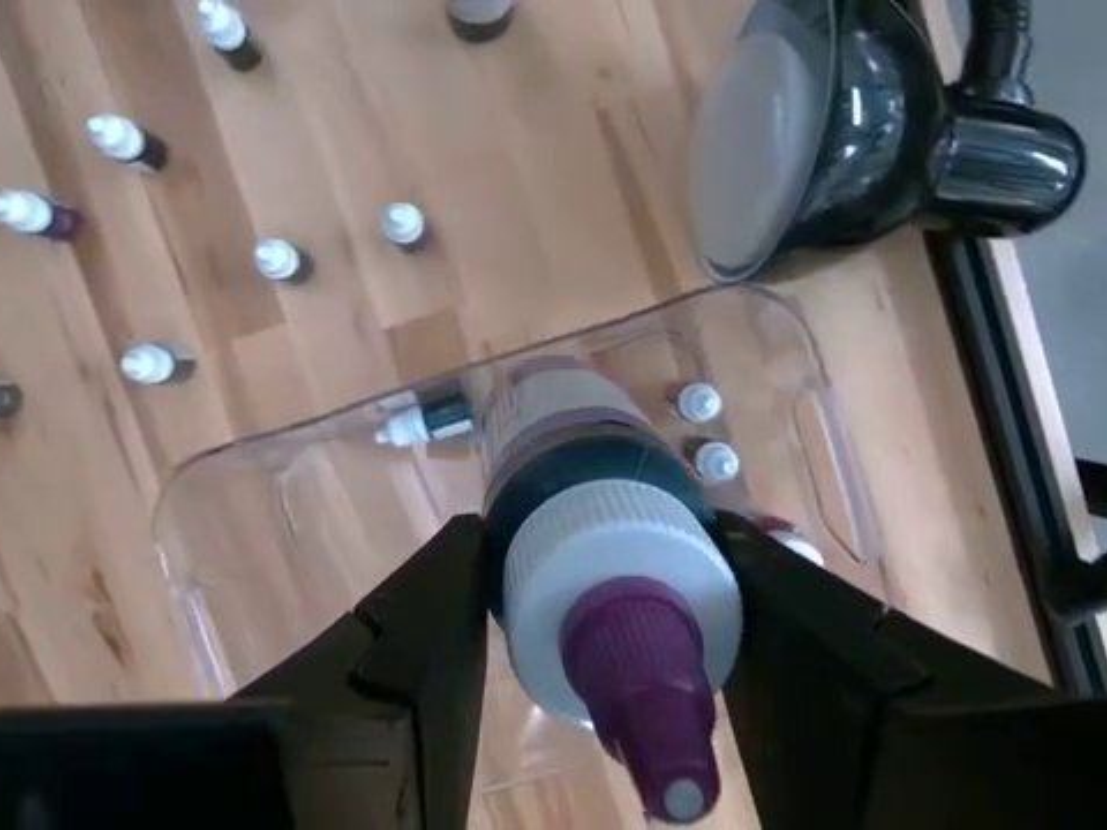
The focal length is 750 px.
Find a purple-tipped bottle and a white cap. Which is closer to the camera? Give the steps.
Purple-tipped bottle: pixel (628, 632), depth ≈ 8.1 cm
White cap: pixel (19, 208), depth ≈ 33.1 cm
Compare the depths: 8.1 < 33.1
Closer: purple-tipped bottle
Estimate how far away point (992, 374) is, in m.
0.369
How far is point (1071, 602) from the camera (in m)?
0.369
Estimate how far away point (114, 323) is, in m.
0.374
